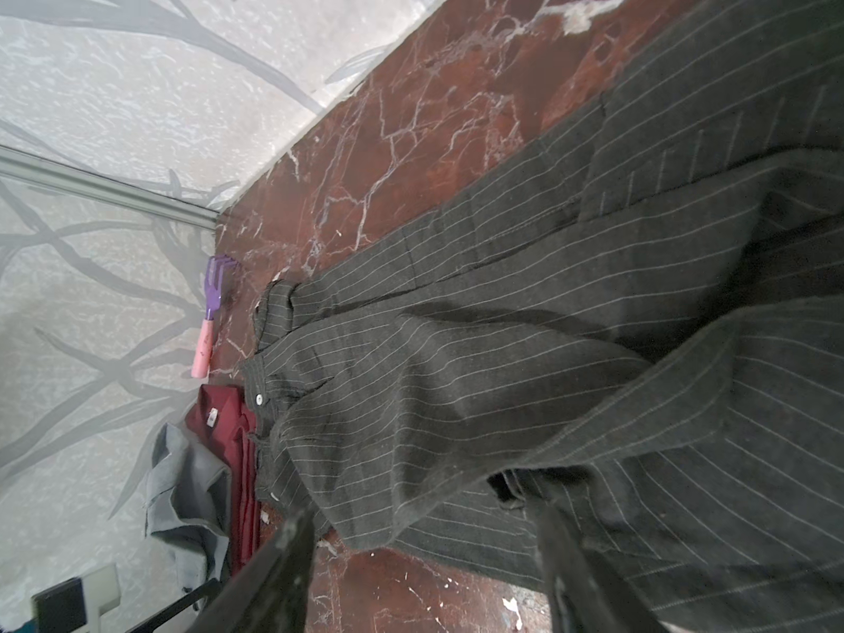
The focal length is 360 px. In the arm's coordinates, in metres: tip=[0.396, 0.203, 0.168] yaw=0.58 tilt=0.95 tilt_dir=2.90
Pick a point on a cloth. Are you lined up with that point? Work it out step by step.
Cloth: at (644, 339)
Spot straight below the gripper: (549, 468)
Gap right in the picture ≈ 0.033 m
Gap up in the picture ≈ 0.052 m
Picture right, in the arm's axes = (cos(yaw), sin(yaw)) = (cos(0.58), sin(0.58)) = (0.836, 0.548)
Picture up, in the arm's axes = (-sin(yaw), cos(yaw)) = (-0.548, 0.836)
Move = gap right · picture right + gap up · picture up = 0.033 · (0.836, 0.548) + 0.052 · (-0.548, 0.836) = (-0.001, 0.062) m
New position = tip + move = (0.396, 0.203) + (-0.001, 0.062) = (0.395, 0.265) m
Distance to move = √((-0.001)² + 0.062²) = 0.062 m
Lined up (within 0.02 m)? 0.062 ≥ 0.02, so no
